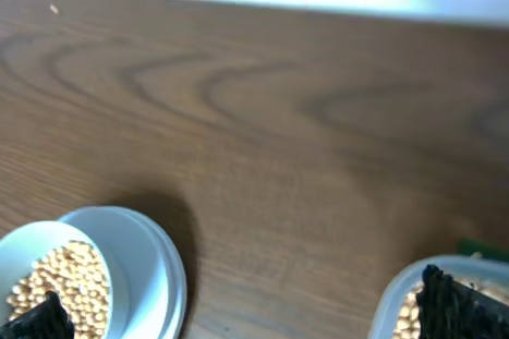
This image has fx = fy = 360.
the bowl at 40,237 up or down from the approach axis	down
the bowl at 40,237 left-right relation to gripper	left
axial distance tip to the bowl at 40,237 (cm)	16.1
